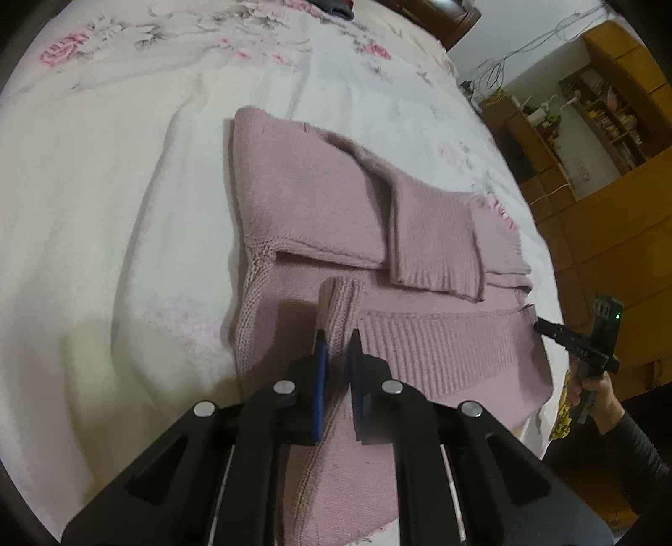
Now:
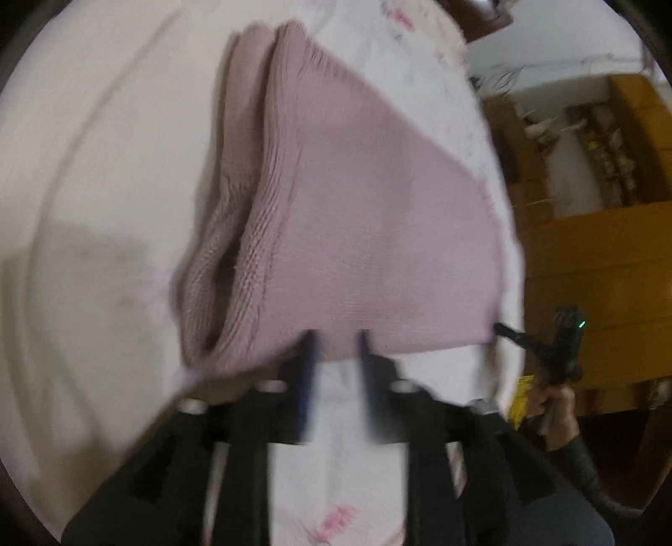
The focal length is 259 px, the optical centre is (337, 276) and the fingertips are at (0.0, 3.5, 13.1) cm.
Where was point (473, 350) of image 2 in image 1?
[516, 350]
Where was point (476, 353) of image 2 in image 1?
[519, 351]
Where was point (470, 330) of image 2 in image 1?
[509, 334]
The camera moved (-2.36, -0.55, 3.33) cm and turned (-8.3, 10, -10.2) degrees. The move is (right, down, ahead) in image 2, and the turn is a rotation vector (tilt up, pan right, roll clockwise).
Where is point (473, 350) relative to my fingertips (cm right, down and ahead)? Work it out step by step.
In image 1: (516, 350)
Lens distortion: too large to triangulate
Estimated depth ≈ 29.3 cm
Right of the camera ≈ 17.7 cm
Down from the camera ≈ 9.7 cm
Offset = (right, down, depth) - fingertips = (17.7, 9.7, 29.3) - (0.0, 3.5, 13.1) = (17.7, 6.2, 16.2) cm
Is that point where the fingertips would close? no
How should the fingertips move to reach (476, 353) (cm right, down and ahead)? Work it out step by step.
In image 1: (519, 351)
Lens distortion: too large to triangulate
Estimated depth ≈ 30.3 cm
Right of the camera ≈ 18.9 cm
Down from the camera ≈ 10.4 cm
Offset = (right, down, depth) - fingertips = (18.9, 10.4, 30.3) - (0.0, 3.5, 13.1) = (18.9, 6.9, 17.2) cm
Is that point where the fingertips would close? no
